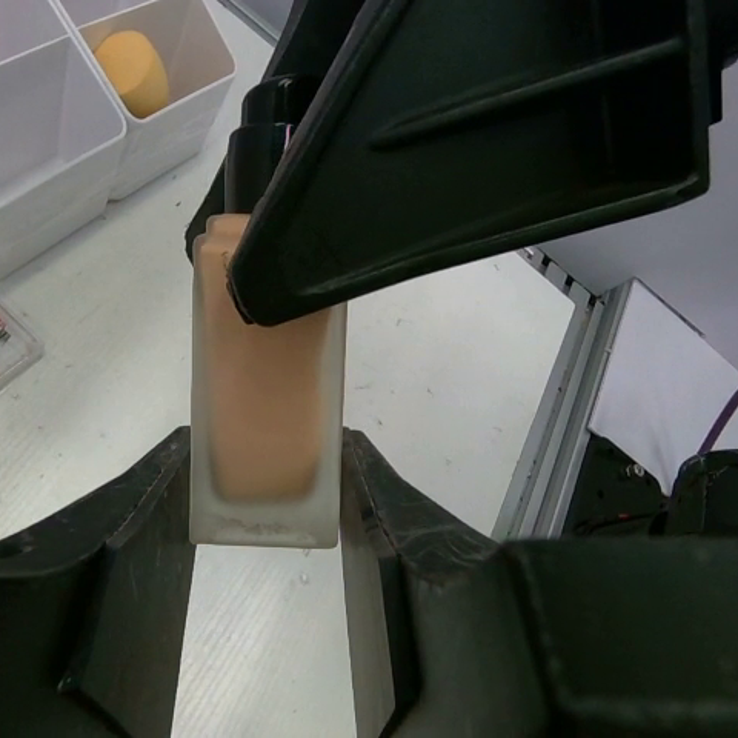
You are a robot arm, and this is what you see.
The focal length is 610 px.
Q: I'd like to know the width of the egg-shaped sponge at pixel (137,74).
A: Roughly 2.9 cm.
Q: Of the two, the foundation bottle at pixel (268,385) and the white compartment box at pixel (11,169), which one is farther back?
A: The white compartment box.
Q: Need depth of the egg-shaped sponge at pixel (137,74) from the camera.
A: Roughly 31.8 cm.
